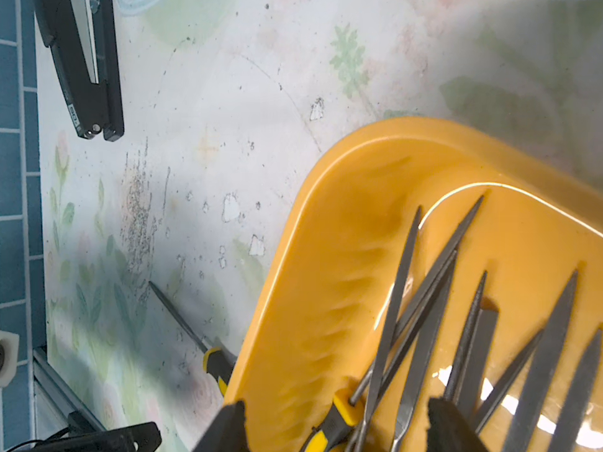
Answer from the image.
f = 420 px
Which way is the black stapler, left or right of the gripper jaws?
left
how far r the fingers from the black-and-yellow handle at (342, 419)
12.4 centimetres
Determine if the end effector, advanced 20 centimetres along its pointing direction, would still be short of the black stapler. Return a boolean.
true
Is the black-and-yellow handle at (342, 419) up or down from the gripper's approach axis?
down
